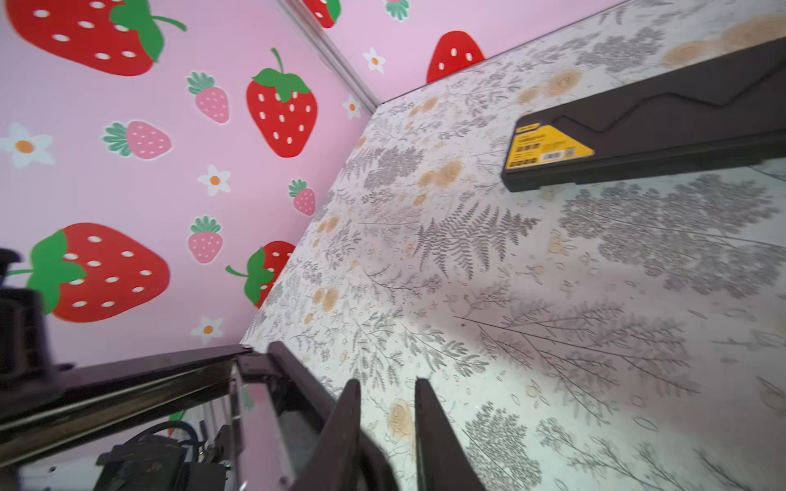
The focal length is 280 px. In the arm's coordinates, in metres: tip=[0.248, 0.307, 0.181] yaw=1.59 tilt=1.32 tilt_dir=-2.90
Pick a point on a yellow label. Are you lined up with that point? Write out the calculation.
Yellow label: at (541, 144)
Spot straight below the gripper: (544, 457)
Offset right in the image ~ 0.101 m
Offset up in the image ~ 0.236 m
Image right, in the arm's axes = (cos(yaw), sin(yaw)) = (cos(1.59), sin(1.59)) = (-0.019, 1.000)
Image up, in the arm's axes = (-sin(yaw), cos(yaw)) = (-1.000, -0.019)
Move = offset right * image right + offset up * image up = 0.101 * (-0.019, 1.000) + 0.236 * (-1.000, -0.019) = (-0.238, 0.097) m
Target = tip + move = (0.248, 0.307) + (-0.238, 0.097) = (0.010, 0.404) m
Length of the move = sqrt((-0.238)**2 + 0.097**2) = 0.257 m
Lined up (within 0.02 m)? 0.257 >= 0.02, so no
